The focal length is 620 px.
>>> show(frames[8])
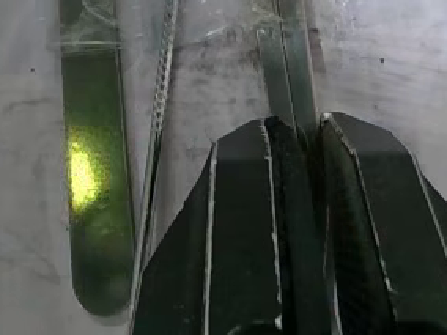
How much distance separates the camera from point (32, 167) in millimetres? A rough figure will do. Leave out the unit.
115
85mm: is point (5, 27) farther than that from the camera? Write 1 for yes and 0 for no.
1
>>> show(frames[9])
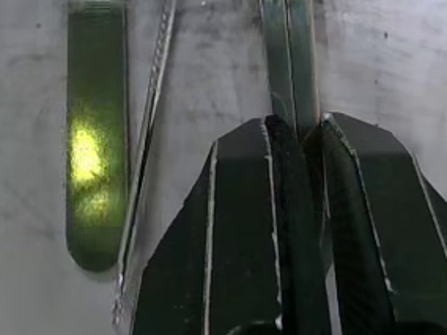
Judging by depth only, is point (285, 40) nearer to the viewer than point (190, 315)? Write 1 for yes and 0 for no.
0
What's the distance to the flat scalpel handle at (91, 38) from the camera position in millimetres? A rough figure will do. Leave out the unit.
113
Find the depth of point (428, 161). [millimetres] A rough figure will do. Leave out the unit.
115
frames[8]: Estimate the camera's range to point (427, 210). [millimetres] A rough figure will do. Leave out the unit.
71
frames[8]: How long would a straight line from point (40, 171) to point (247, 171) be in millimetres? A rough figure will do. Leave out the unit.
53
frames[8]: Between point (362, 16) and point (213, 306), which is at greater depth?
point (362, 16)
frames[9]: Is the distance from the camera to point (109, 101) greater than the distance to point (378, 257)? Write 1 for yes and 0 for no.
1
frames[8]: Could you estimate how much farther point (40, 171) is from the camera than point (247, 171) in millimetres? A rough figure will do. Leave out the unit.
39
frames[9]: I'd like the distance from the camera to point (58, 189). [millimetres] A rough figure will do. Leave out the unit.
115
